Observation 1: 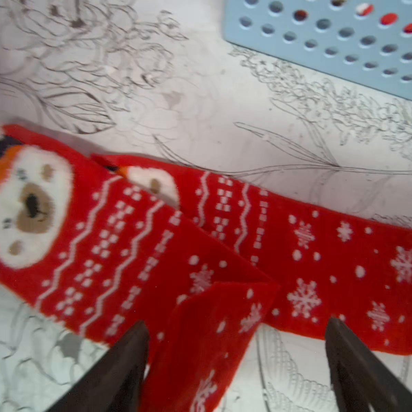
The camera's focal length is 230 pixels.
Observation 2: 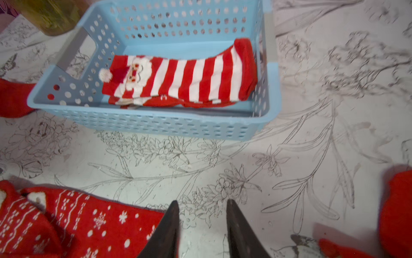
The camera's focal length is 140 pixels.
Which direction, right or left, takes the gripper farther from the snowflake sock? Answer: right
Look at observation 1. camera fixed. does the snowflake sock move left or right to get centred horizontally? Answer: right
